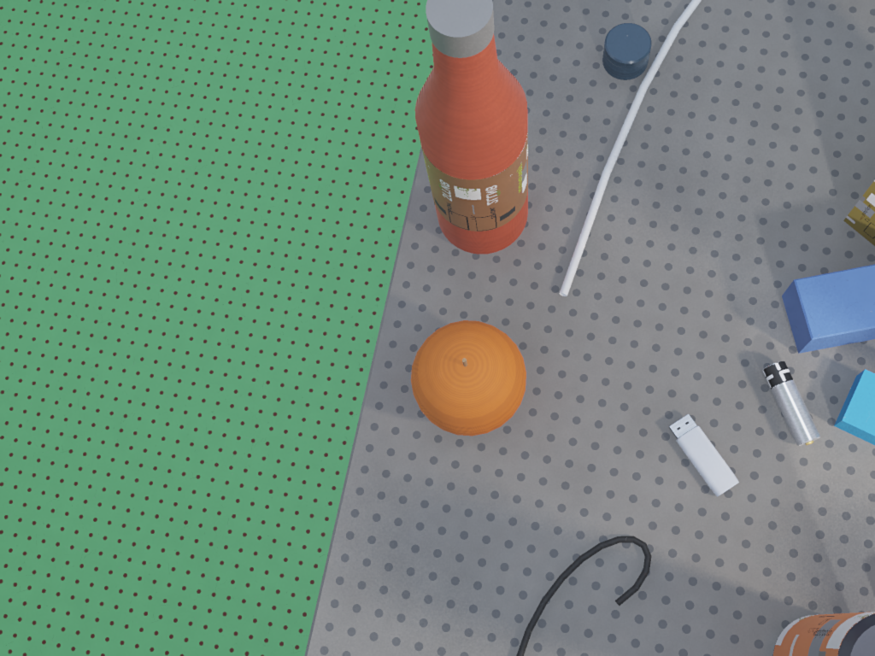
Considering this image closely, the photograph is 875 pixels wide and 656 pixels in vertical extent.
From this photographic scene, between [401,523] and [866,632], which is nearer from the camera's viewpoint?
[866,632]

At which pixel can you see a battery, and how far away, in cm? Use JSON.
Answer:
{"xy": [791, 403], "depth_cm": 60.4}

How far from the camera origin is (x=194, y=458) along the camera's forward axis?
4.370 feet

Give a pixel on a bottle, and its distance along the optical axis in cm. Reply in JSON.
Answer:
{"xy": [472, 131], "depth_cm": 51.5}

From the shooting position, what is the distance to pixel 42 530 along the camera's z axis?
1322mm

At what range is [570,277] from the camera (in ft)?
2.13

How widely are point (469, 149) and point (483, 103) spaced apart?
0.03m

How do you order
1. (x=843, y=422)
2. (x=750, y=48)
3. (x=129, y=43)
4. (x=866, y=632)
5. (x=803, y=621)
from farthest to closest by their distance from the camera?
(x=129, y=43), (x=750, y=48), (x=843, y=422), (x=803, y=621), (x=866, y=632)

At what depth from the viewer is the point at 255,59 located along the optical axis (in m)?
1.50

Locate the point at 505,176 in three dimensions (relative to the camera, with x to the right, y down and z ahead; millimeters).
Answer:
(38, -84, 562)

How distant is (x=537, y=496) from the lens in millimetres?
616

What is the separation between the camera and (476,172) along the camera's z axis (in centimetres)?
54.4

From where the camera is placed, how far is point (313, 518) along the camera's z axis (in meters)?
1.30

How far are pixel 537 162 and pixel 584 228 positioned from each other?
0.191 ft

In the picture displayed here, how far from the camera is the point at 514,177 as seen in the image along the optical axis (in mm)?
573

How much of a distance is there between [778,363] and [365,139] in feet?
3.06

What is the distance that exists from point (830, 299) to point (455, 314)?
8.94 inches

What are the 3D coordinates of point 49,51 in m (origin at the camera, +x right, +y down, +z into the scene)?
(-0.585, -0.417, 1.531)

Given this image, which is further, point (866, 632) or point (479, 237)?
point (479, 237)
